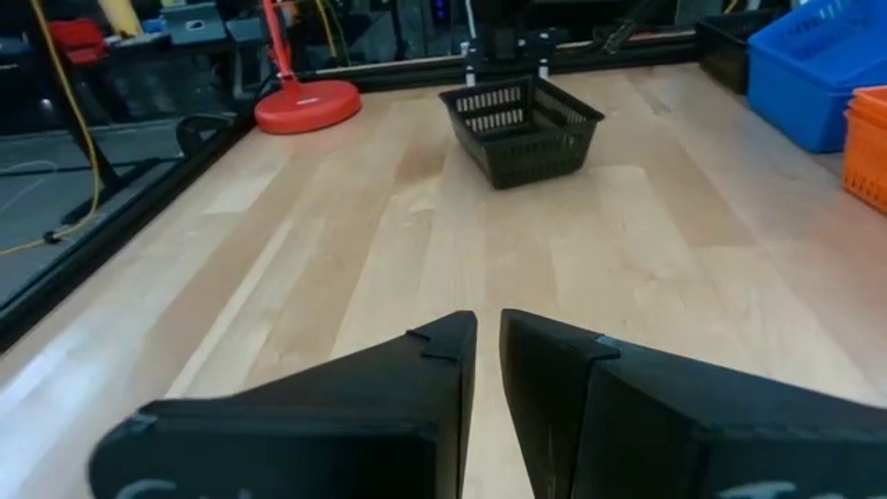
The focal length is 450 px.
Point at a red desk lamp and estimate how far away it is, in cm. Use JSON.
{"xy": [306, 106], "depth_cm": 58.8}
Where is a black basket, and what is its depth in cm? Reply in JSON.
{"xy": [531, 110], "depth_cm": 50.5}
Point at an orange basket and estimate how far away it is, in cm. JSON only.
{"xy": [864, 179], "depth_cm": 33.0}
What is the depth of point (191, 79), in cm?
294.4
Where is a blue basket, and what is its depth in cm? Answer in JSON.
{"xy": [811, 43], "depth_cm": 45.6}
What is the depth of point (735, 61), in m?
0.52
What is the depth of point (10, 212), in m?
2.15
